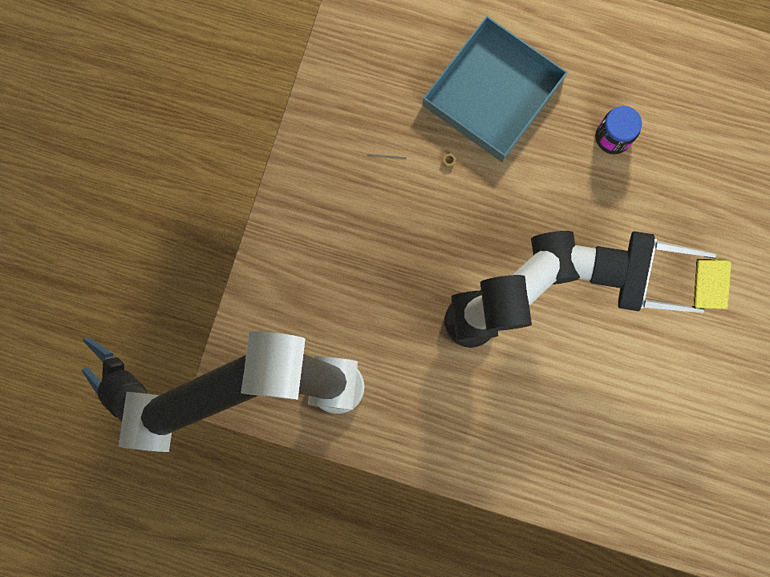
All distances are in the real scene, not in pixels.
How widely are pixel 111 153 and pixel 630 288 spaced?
1.754 meters

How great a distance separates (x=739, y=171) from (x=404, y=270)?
73.2 cm

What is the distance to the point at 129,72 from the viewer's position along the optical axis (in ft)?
9.735

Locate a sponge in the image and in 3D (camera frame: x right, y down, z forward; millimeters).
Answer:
[712,284], at (602, -8, 1789)

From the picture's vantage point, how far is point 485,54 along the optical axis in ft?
6.791

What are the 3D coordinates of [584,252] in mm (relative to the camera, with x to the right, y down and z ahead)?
(370, -68, 1807)

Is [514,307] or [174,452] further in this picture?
[174,452]

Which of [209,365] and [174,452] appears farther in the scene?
[174,452]

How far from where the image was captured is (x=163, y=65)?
2970mm

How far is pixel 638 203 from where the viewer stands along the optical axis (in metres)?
2.026

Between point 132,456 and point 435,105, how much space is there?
56.55 inches

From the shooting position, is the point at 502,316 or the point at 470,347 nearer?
the point at 502,316

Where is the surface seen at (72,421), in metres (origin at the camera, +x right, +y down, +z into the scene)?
(-0.904, 0.387, 2.818)

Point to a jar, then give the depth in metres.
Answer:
[618,130], 1.948 metres

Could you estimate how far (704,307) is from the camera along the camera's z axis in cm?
179.9

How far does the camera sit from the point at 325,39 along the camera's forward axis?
2.080 m

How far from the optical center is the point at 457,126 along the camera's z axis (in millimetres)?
2023

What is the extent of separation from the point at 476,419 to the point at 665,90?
804mm

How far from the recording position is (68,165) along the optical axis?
2926mm
